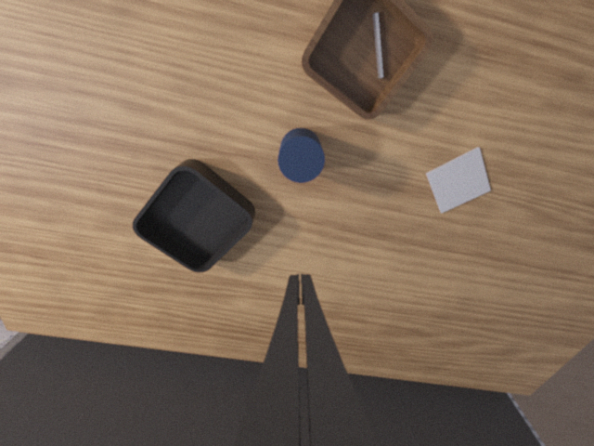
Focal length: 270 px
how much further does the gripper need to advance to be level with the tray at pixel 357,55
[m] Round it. 0.24 m
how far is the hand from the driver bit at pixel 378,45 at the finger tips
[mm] 273 mm
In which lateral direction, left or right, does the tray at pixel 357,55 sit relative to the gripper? right
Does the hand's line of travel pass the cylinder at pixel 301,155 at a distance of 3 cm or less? yep
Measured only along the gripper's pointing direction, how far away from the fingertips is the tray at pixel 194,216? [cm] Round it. 24 cm
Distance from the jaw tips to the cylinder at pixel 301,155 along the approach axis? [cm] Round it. 19 cm
